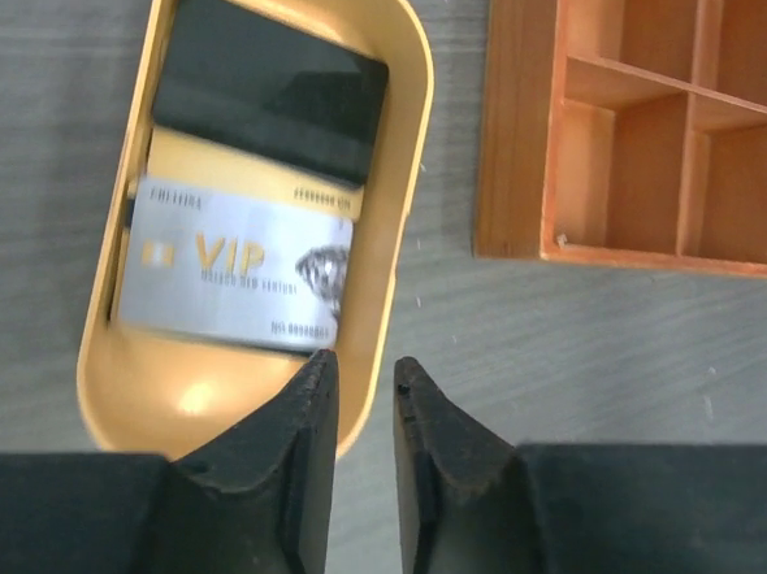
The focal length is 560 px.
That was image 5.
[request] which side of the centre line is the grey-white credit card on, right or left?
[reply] Left.
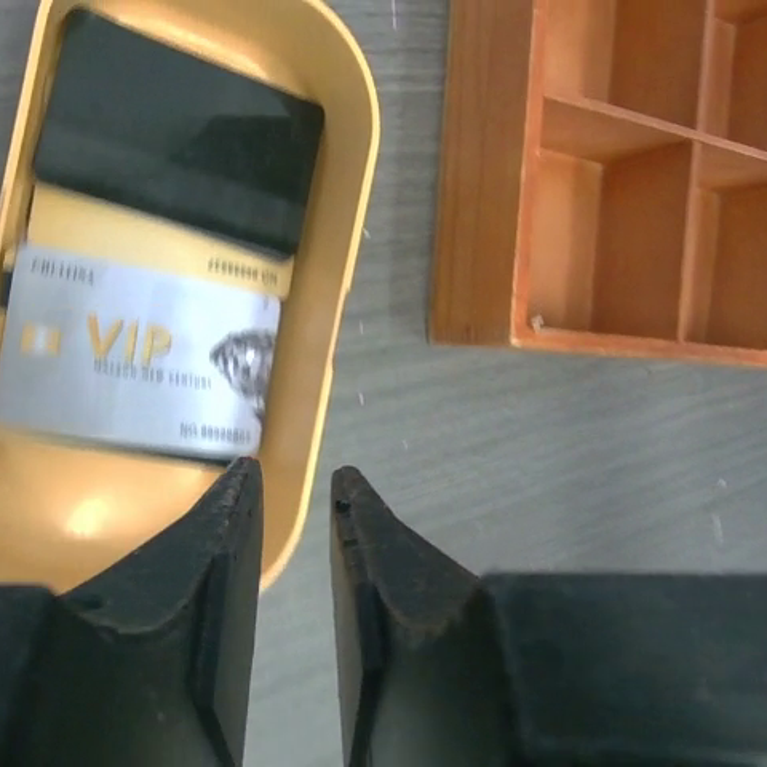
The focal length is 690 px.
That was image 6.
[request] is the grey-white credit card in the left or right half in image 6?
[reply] Left.
